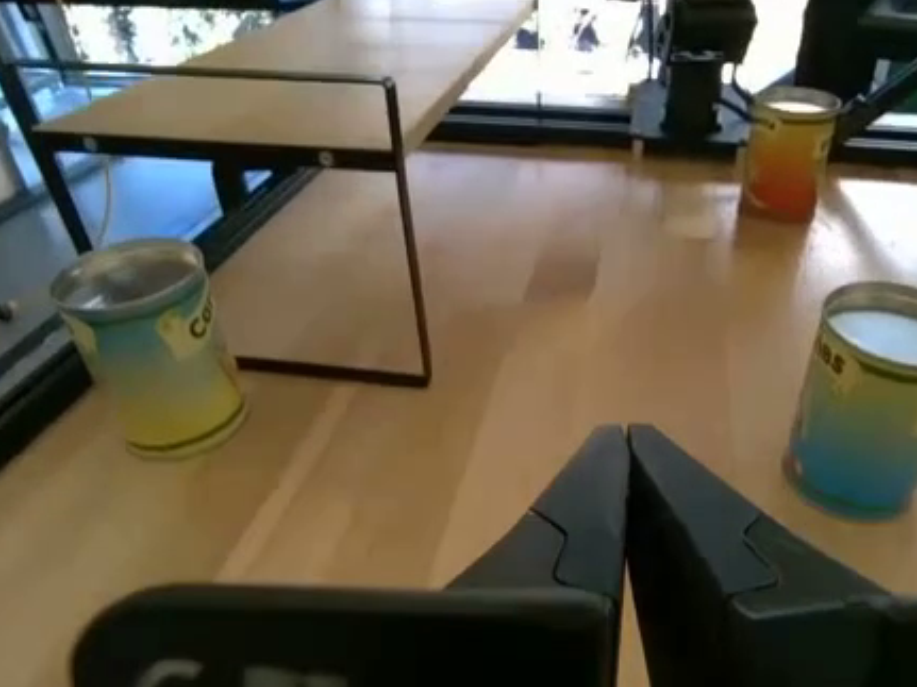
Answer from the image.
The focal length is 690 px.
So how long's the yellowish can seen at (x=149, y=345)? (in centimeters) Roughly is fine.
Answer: 12 centimeters.
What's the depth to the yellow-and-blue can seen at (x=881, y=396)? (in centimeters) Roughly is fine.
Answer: 29 centimeters.
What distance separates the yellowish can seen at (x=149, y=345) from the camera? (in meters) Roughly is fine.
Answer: 0.33 meters.
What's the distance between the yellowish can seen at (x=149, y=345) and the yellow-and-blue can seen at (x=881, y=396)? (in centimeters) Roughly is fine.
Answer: 33 centimeters.
